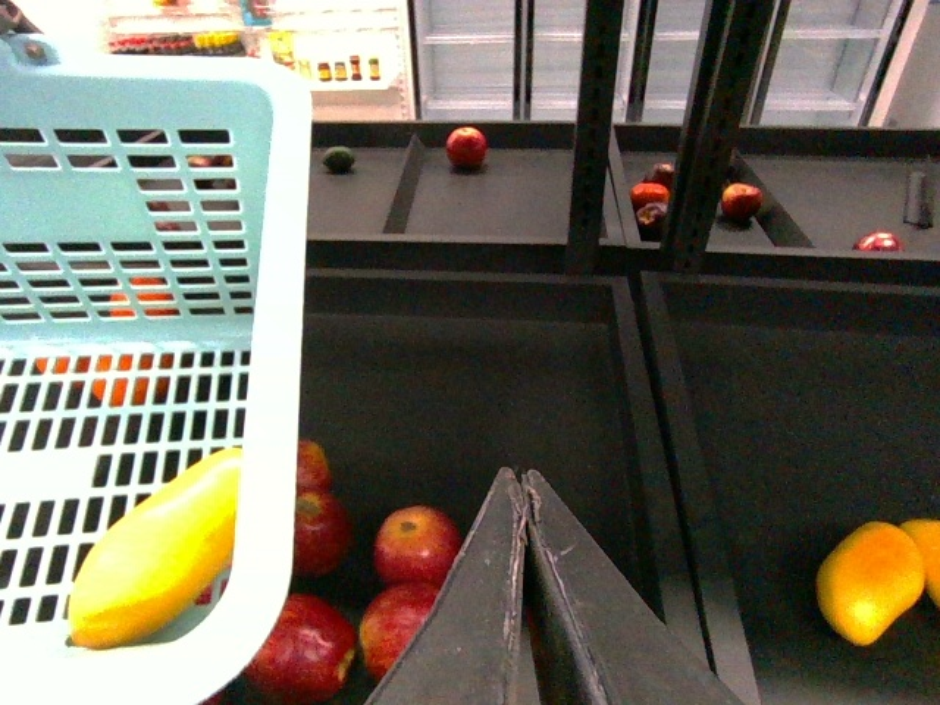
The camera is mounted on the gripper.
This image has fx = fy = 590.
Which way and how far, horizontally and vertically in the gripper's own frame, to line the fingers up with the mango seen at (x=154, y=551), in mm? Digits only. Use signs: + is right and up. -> -164, -156
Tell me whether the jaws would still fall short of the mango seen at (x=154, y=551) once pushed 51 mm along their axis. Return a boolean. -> True
